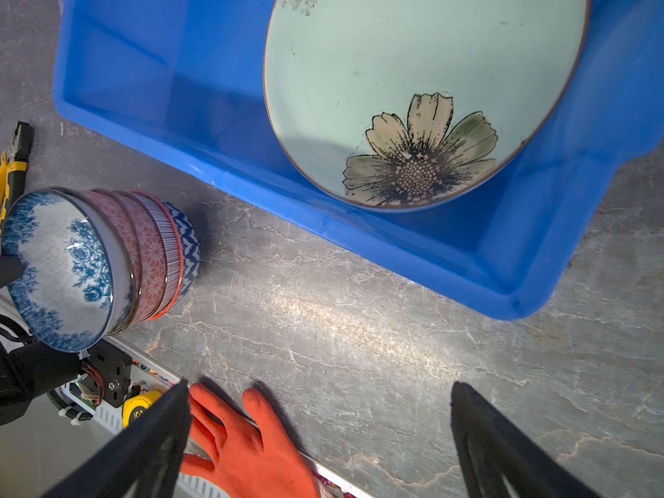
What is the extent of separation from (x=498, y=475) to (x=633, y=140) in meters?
0.12

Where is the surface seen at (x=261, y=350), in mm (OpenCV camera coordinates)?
(-74, 99, 294)

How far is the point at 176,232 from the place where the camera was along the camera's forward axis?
24.2 centimetres

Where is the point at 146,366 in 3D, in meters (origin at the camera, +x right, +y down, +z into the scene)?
(-0.240, 0.142, 0.356)

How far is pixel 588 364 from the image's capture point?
8.20 inches

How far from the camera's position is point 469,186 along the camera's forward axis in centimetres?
17.5

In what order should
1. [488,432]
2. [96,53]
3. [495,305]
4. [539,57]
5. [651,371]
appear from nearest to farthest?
1. [488,432]
2. [495,305]
3. [539,57]
4. [651,371]
5. [96,53]

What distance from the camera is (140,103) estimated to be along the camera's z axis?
0.871 feet

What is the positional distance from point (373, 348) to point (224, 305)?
164mm

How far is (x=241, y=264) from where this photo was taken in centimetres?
29.1

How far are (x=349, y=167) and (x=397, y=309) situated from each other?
12.0 cm

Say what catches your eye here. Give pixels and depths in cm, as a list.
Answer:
- blue floral bowl (64,262): 23.9 cm
- mint green plate (391,86): 19.6 cm

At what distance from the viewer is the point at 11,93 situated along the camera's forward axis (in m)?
0.39

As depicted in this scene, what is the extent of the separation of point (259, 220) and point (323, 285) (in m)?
0.09

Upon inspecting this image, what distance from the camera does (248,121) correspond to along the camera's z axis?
264 millimetres

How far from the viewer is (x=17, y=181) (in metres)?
0.39

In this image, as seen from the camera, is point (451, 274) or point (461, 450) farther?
point (451, 274)

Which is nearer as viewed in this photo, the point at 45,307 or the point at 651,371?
the point at 651,371
